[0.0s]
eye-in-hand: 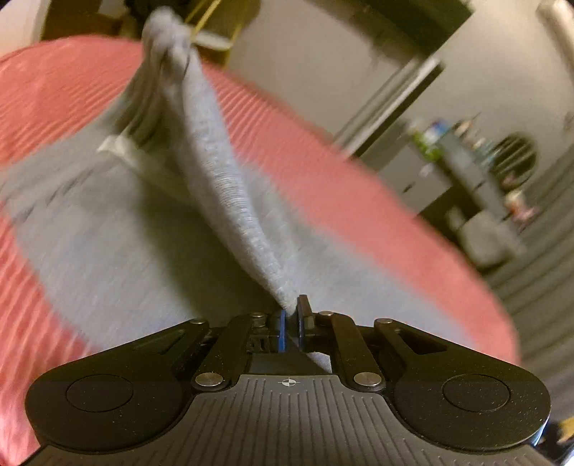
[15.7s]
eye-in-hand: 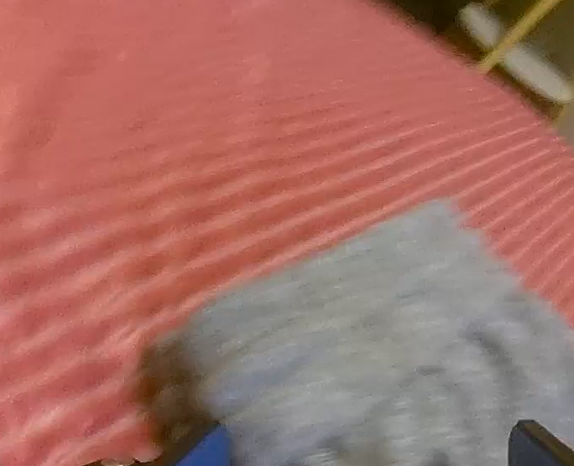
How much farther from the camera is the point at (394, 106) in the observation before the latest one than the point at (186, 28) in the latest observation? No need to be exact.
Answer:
3 feet
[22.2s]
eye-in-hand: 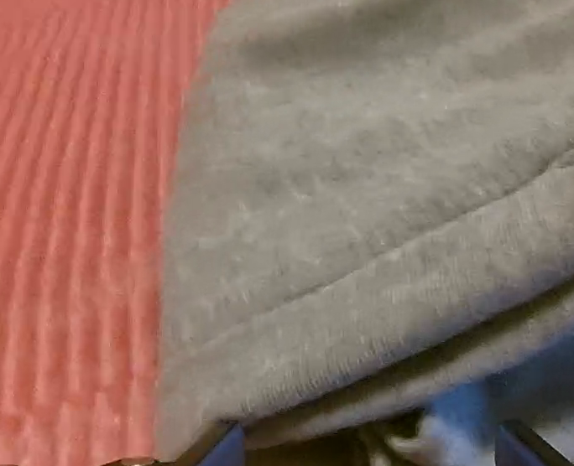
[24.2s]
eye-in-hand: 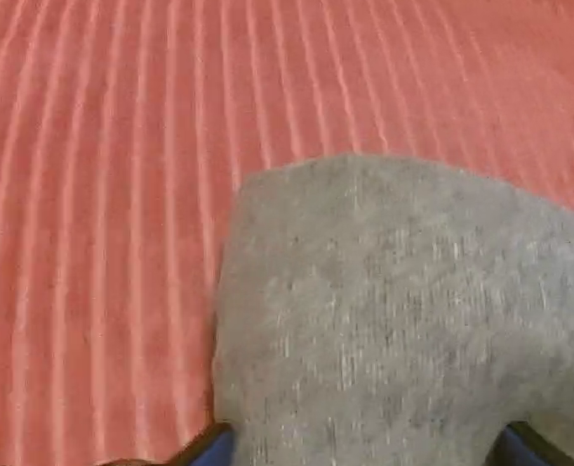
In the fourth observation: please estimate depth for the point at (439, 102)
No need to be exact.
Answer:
1 foot
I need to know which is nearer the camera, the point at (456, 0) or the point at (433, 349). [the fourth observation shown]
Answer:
the point at (433, 349)
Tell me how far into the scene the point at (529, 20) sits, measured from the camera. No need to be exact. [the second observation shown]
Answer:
5 feet
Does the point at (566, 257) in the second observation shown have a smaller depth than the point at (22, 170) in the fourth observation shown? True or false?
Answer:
false
